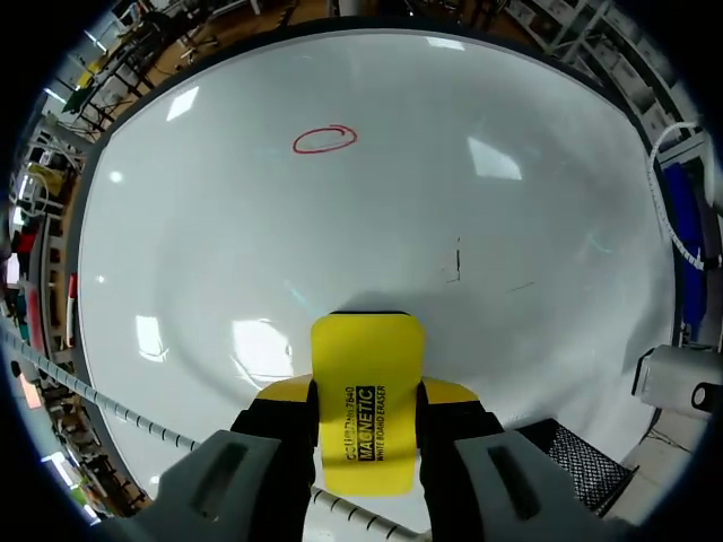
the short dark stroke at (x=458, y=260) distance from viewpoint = 12.6 centimeters
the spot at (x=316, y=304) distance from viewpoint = 12.7 centimeters
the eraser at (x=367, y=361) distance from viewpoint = 9.0 centimeters
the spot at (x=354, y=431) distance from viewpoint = 8.7 centimeters
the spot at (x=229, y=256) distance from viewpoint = 12.9 centimeters
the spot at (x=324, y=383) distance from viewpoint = 8.9 centimeters
